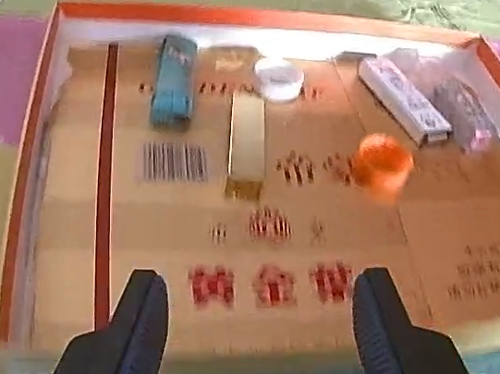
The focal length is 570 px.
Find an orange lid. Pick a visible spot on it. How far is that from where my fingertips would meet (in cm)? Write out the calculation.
Where the fingertips would meet: at (264, 286), depth ≈ 13.1 cm
Orange lid: at (382, 163), depth ≈ 30.3 cm
Forward = object depth - fingertip depth = 30.3 - 13.1 = 17.2 cm
Right of the fingertips ≈ 6.3 cm
Down from the fingertips ≈ -2.1 cm
Straight-line distance = √(forward² + right² + down²) = √(17.2² + 6.3² + (-2.1)²) = 18.4 cm
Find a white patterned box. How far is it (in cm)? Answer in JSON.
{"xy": [405, 98], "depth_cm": 34.7}
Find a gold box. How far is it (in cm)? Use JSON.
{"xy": [244, 143], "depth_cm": 27.9}
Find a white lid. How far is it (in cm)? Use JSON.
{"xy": [279, 78], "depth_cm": 34.9}
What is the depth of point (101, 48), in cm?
34.9
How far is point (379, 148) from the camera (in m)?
0.306
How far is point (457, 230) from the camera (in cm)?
29.1
